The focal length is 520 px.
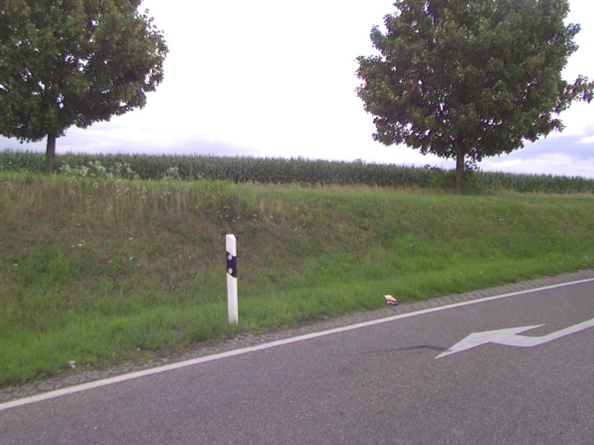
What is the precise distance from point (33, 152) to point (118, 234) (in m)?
23.5

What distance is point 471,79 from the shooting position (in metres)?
21.8

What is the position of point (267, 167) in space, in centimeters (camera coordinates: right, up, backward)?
(-192, 334, -3252)

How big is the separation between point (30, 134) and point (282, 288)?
41.4 ft

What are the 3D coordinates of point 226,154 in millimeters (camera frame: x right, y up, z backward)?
(-4801, 4407, -34312)

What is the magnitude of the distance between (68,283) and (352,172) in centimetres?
2850

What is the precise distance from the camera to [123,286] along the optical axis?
7.44 meters

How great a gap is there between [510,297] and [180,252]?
527 centimetres

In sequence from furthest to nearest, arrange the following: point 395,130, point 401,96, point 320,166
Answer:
point 320,166, point 395,130, point 401,96

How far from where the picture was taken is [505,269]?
10.8 m

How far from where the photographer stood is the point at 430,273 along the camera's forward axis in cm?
992

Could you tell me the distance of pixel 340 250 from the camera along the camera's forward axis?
1104 centimetres

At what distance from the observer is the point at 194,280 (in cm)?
815

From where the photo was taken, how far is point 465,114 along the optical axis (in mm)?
22392

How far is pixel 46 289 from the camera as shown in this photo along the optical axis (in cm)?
673

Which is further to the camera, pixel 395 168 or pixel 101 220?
pixel 395 168

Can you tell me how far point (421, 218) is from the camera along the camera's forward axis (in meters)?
13.6

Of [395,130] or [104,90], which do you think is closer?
[104,90]

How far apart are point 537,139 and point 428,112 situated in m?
4.84

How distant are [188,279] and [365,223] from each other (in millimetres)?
5363

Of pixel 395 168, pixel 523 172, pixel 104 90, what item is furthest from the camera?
pixel 523 172

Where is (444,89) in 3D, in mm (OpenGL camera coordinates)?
(6484, 5709, -23823)

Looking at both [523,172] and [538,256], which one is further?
[523,172]
